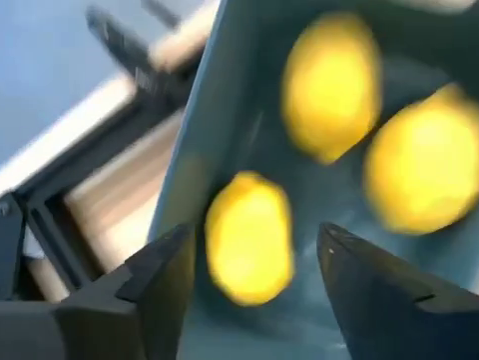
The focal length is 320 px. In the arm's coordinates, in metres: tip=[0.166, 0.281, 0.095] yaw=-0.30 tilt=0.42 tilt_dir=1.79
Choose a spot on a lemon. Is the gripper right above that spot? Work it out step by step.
Lemon: at (246, 226)
Spot straight below the gripper: (274, 221)
Offset right in the image ≈ -0.014 m
Offset up in the image ≈ -0.002 m
Image right, in the arm's axes = (cos(yaw), sin(yaw)) = (cos(-0.30), sin(-0.30)) = (0.955, -0.296)
Image up, in the arm's axes = (-sin(yaw), cos(yaw)) = (0.296, 0.955)
Move = offset right · image right + offset up · image up = -0.014 · (0.955, -0.296) + (-0.002) · (0.296, 0.955) = (-0.014, 0.002) m
Target = tip + move = (0.166, 0.281) + (-0.014, 0.002) = (0.152, 0.283) m
Distance to move = √((-0.014)² + 0.002²) = 0.014 m
Lined up (within 0.02 m)? 0.014 < 0.02, so yes
